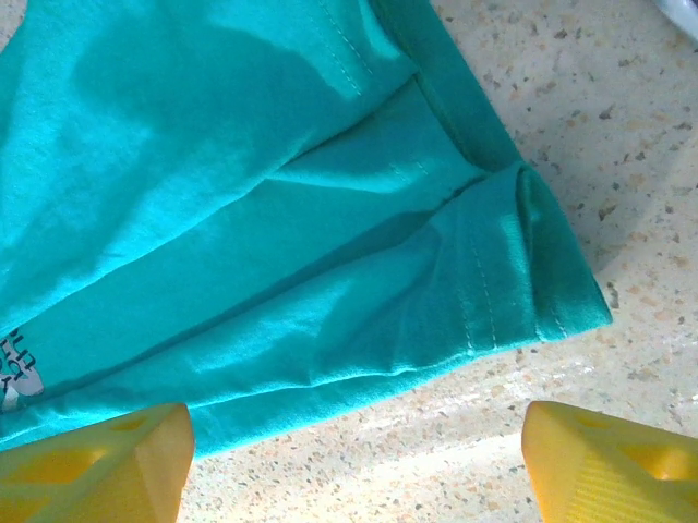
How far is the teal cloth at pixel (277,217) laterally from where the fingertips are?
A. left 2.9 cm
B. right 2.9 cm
A
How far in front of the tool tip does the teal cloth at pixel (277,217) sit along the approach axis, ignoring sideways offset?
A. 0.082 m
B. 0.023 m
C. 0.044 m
A
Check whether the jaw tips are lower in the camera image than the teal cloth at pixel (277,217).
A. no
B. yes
B
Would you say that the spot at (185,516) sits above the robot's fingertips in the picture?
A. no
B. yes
A
